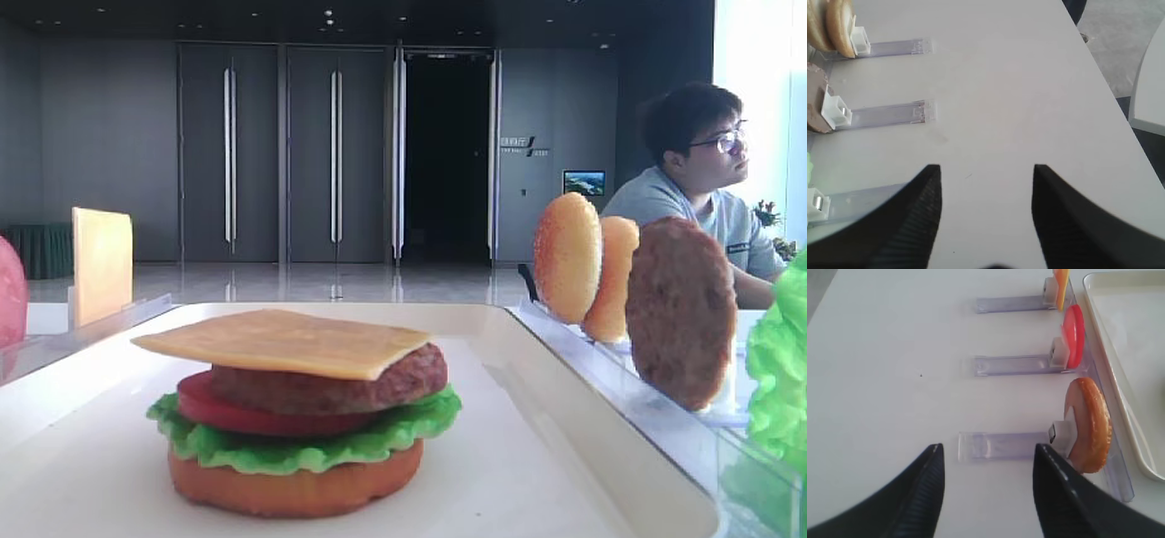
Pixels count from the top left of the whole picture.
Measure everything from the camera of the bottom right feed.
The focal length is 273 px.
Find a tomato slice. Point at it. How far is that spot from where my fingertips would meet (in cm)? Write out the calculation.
Where the fingertips would meet: pixel (989, 454), depth ≈ 12.1 cm
Tomato slice: pixel (1074, 336), depth ≈ 33.8 cm
Forward = object depth − fingertip depth = 33.8 − 12.1 = 21.7 cm
Right of the fingertips ≈ 10.7 cm
Down from the fingertips ≈ -9.5 cm
Total distance = √(forward² + right² + down²) = √(21.7² + 10.7² + (-9.5)²) = 26.0 cm
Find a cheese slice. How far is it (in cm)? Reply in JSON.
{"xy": [1061, 280], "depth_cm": 41.0}
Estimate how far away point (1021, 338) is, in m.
0.43
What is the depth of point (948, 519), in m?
0.29
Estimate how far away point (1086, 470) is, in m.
0.26
